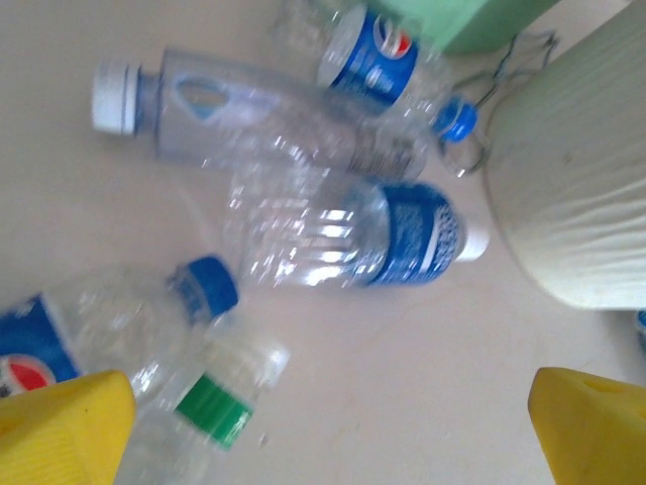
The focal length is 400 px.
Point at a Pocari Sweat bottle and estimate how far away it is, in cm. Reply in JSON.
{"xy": [308, 226], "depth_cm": 18.9}
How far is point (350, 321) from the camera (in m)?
0.249
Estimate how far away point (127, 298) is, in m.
0.164
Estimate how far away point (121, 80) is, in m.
0.178
